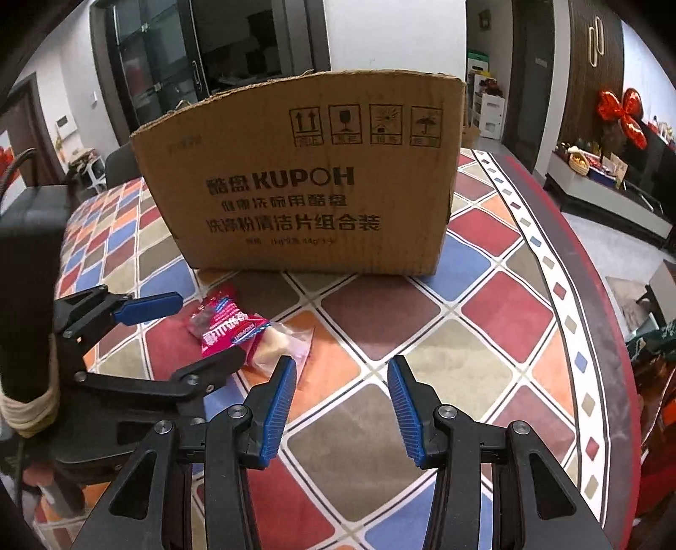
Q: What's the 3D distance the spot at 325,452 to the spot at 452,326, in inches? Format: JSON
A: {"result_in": 5}
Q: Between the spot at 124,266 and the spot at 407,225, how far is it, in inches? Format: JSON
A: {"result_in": 14}
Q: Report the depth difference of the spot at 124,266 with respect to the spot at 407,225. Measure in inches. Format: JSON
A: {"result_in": 4}
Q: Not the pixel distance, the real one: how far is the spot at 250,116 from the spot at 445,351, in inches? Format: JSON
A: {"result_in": 8}
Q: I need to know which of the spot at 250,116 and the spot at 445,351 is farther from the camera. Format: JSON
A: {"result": "spot at 445,351"}
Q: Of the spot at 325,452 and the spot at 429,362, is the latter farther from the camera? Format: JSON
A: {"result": true}
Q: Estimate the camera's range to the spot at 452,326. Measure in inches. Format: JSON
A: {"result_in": 7}
